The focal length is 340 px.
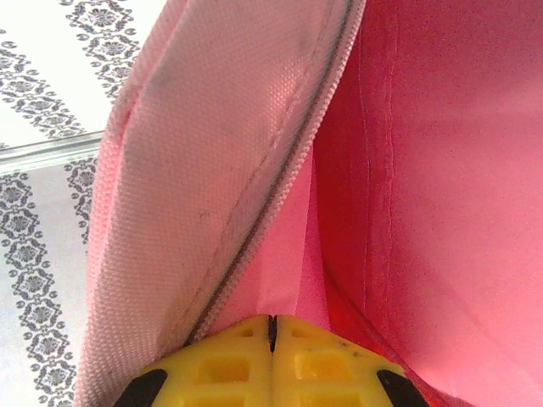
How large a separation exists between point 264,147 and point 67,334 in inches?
28.95

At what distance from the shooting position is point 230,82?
0.217ft

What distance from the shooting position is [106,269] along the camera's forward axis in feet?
0.206

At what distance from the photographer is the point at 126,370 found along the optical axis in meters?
0.067

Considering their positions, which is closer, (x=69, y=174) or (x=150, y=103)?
(x=150, y=103)

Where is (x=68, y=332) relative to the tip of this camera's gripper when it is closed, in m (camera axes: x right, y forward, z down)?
(-0.394, 0.545, 0.208)

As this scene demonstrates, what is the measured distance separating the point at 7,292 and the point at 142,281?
74.6 cm

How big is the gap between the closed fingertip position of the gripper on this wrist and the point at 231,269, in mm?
29

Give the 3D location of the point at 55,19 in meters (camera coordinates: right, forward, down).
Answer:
(-0.240, 0.367, -0.208)

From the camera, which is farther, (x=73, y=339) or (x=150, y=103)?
(x=73, y=339)

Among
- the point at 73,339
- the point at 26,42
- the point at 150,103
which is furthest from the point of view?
the point at 73,339

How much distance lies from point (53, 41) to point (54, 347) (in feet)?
1.783

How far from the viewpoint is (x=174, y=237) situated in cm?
6.7

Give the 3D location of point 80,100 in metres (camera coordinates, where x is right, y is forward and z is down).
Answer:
(-0.314, 0.542, -0.175)

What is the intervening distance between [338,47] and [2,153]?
30.03 inches

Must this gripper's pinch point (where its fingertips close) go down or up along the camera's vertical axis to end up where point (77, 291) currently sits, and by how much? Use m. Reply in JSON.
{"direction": "down", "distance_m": 0.131}

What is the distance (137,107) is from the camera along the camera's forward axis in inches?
2.41

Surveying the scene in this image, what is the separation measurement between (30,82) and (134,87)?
1.731 ft

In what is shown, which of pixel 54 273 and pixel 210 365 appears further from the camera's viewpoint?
pixel 54 273

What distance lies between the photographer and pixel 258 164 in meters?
0.074

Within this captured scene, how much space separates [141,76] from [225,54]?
0.016 meters

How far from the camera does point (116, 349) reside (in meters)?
0.065

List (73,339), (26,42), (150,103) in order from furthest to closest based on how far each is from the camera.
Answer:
(73,339) → (26,42) → (150,103)

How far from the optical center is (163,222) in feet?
0.214

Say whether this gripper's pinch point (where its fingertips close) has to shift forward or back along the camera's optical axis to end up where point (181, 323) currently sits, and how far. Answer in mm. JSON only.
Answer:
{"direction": "back", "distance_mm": 20}

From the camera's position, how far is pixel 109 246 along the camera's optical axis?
6.2 centimetres

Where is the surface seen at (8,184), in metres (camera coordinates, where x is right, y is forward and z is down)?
(-0.516, 0.646, -0.045)
